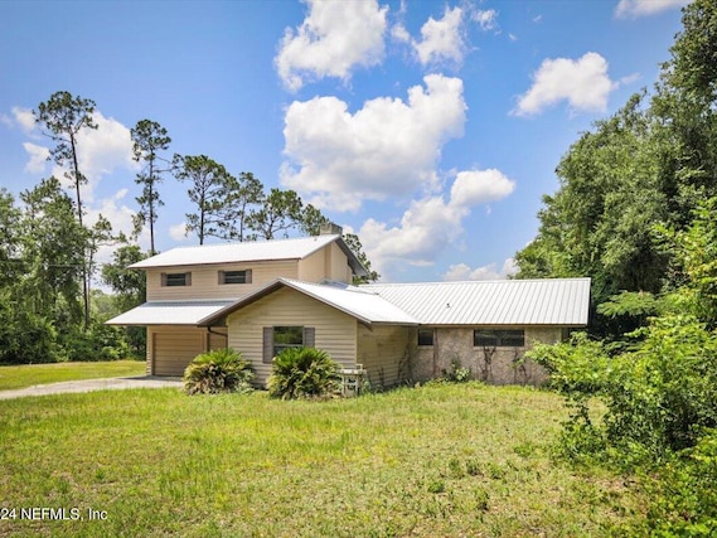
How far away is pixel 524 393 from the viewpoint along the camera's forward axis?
53.1 ft

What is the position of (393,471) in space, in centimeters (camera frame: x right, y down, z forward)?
(55, 313, 767)

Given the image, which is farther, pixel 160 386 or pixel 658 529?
pixel 160 386

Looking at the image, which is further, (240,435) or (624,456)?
(240,435)

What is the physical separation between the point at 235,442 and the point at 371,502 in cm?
416

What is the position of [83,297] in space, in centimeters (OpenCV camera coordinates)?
(-2201, 232, 4061)

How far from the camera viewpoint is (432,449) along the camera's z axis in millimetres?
8987

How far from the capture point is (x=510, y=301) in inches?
779

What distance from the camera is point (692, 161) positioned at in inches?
794

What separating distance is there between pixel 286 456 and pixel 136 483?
2377 millimetres

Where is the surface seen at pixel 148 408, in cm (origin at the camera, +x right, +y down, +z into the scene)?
(-573, 381, 1375)

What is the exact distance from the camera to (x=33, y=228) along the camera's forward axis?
116ft

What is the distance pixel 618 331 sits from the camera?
23.2 metres

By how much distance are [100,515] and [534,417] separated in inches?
367

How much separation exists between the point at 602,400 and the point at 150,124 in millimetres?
38753

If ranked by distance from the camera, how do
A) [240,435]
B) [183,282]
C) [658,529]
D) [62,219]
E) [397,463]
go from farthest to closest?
[62,219]
[183,282]
[240,435]
[397,463]
[658,529]

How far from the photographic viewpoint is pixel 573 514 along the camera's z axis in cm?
583

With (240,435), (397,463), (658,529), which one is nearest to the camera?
(658,529)

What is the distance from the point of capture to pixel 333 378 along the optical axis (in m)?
15.8

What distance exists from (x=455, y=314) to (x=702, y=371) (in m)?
13.2

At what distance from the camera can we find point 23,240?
3450cm

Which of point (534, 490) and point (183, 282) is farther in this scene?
point (183, 282)

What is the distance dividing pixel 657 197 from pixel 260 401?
17.8 meters
